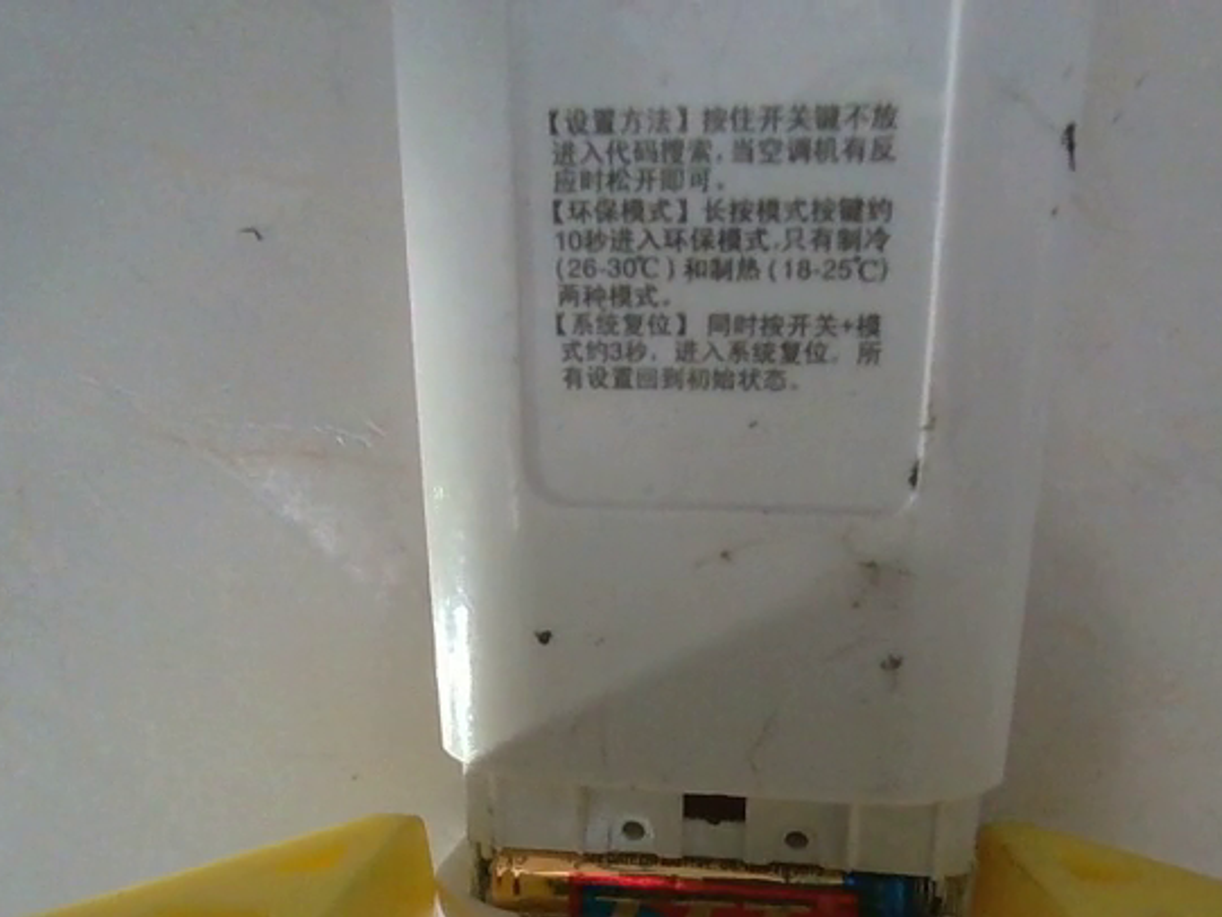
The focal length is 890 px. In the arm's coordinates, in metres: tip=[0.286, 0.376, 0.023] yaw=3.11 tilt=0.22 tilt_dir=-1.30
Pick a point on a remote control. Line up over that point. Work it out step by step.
Remote control: pixel (714, 455)
Going straight down, the gripper lands at: (699, 859)
Error right in the image ≈ 0.002 m
Error up in the image ≈ 0.045 m
Image right, in the arm's axes = (cos(yaw), sin(yaw)) = (cos(3.11), sin(3.11)) = (-1.000, 0.032)
Image up, in the arm's axes = (-sin(yaw), cos(yaw)) = (-0.032, -1.000)
Move = error right × image right + error up × image up = 0.002 × (-1.000, 0.032) + 0.045 × (-0.032, -1.000) = (-0.003, -0.045) m
New position = tip + move = (0.286, 0.376) + (-0.003, -0.045) = (0.283, 0.331) m
Distance to move = √((-0.003)² + (-0.045)²) = 0.045 m
Already lined up (within 0.02 m)? 0.045 ≥ 0.02, so no
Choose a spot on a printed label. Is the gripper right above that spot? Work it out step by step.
Printed label: pixel (728, 249)
Going straight down, the gripper lands at: (699, 859)
Error right in the image ≈ 0.003 m
Error up in the image ≈ 0.061 m
Image right, in the arm's axes = (cos(yaw), sin(yaw)) = (cos(3.11), sin(3.11)) = (-1.000, 0.032)
Image up, in the arm's axes = (-sin(yaw), cos(yaw)) = (-0.032, -1.000)
Move = error right × image right + error up × image up = 0.003 × (-1.000, 0.032) + 0.061 × (-0.032, -1.000) = (-0.005, -0.061) m
New position = tip + move = (0.286, 0.376) + (-0.005, -0.061) = (0.281, 0.315) m
Distance to move = √((-0.005)² + (-0.061)²) = 0.061 m
Lined up (within 0.02 m)? 0.061 ≥ 0.02, so no
